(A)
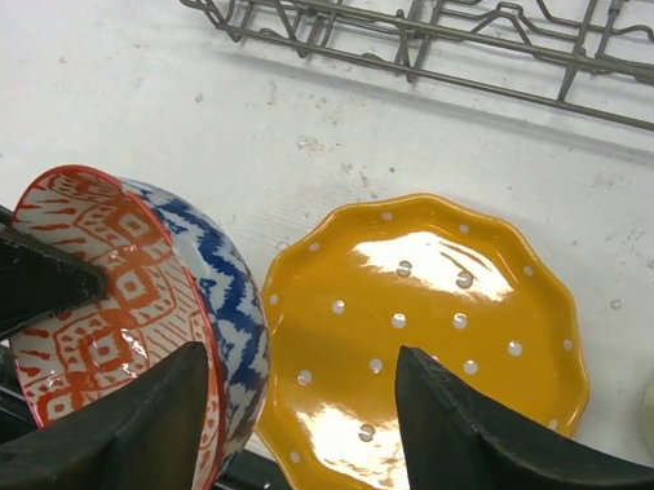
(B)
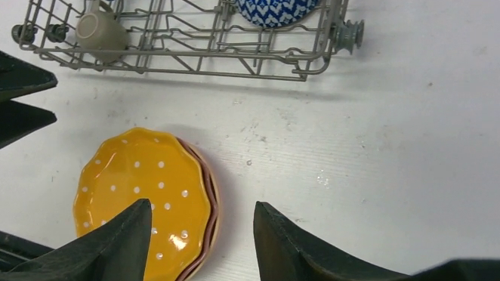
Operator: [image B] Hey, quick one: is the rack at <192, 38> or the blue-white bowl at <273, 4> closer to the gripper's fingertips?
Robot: blue-white bowl
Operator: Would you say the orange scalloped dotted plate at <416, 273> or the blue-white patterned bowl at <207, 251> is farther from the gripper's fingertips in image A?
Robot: orange scalloped dotted plate
